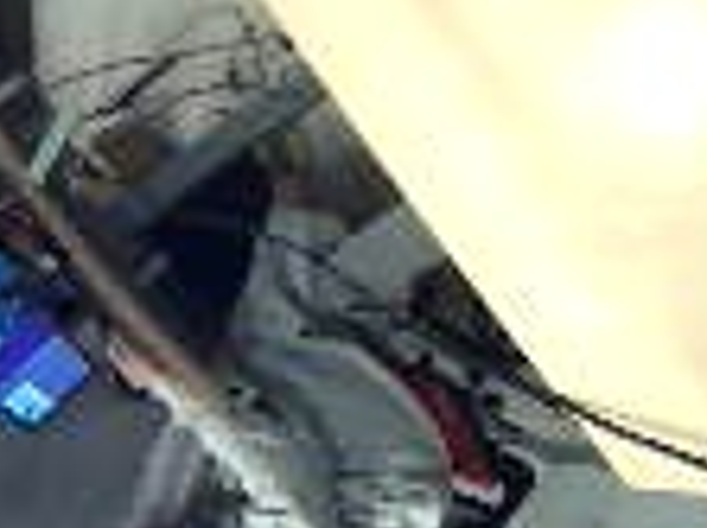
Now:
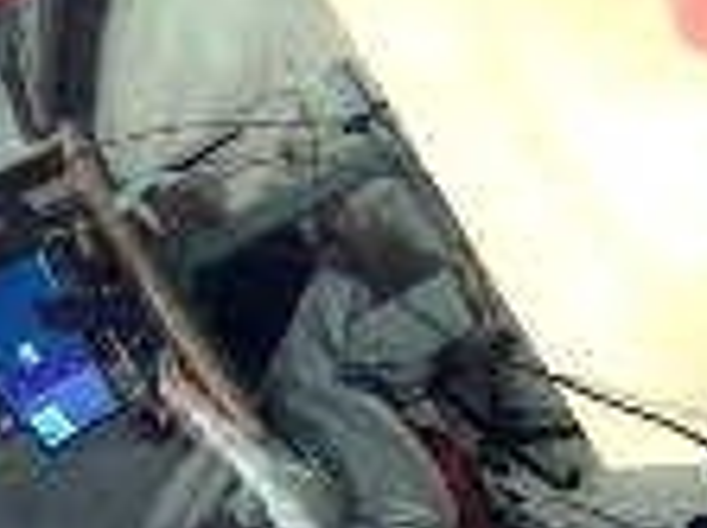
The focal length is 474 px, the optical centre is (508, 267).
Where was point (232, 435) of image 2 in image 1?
[197, 410]
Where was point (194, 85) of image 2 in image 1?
[128, 14]
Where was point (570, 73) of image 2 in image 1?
out of view
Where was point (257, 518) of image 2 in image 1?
[239, 490]
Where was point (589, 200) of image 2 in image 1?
[630, 184]
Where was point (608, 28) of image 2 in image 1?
out of view
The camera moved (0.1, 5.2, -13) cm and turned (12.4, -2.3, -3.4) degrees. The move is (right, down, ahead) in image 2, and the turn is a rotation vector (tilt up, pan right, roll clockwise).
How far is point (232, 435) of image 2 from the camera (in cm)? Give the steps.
Same point in image 1: (197, 410)
Lens distortion: too large to triangulate
Estimated depth ≈ 80.3 cm
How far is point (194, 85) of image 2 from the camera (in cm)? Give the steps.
Same point in image 1: (128, 14)
Lens distortion: too large to triangulate
Estimated depth ≈ 184.6 cm
